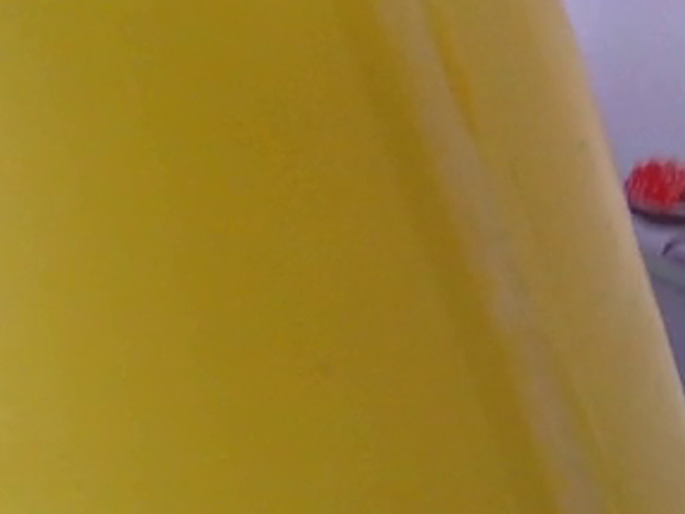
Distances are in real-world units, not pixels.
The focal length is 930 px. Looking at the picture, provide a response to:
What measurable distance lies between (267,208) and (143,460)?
18 mm

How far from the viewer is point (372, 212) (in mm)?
59

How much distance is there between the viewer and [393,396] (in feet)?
0.197

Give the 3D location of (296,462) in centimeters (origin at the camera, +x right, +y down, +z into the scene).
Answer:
(-0.3, 1.3, 6.0)

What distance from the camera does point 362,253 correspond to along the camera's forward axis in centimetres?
5.9

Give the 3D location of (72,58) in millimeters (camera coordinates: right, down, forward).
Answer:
(-17, -12, 57)

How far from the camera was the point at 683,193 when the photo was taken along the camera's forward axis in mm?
414

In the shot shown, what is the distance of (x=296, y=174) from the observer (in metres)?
0.059

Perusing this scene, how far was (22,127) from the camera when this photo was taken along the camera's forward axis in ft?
0.187

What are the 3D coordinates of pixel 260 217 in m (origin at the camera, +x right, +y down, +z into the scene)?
(-0.005, -0.002, 0.059)

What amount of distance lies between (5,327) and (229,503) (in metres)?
0.018

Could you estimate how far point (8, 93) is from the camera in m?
0.057

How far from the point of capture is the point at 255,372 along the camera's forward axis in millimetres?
59

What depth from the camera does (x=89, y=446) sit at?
59 mm
